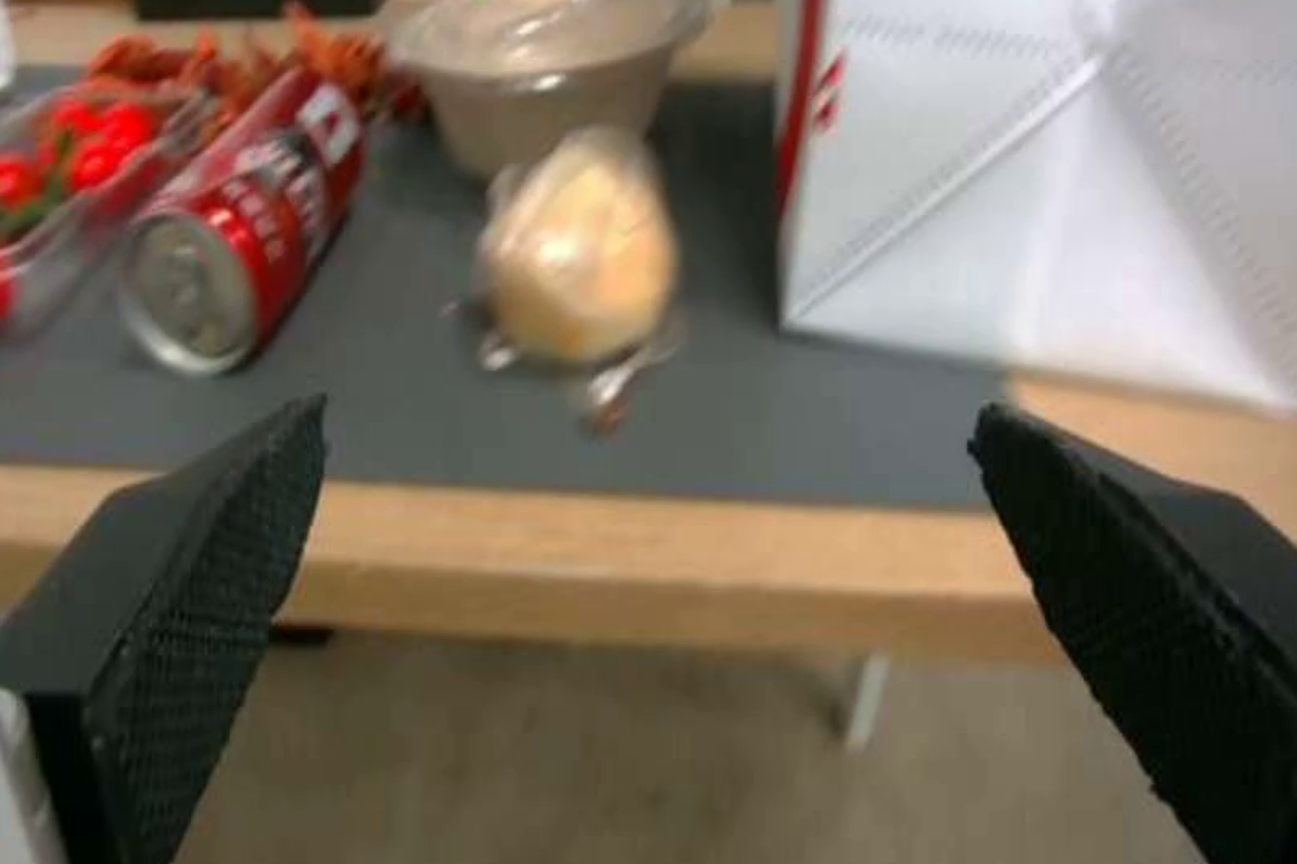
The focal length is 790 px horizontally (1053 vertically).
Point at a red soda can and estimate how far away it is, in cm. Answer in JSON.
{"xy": [225, 243], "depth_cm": 29.3}
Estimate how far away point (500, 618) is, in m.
0.240
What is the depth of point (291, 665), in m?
1.117
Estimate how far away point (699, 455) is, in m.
0.274
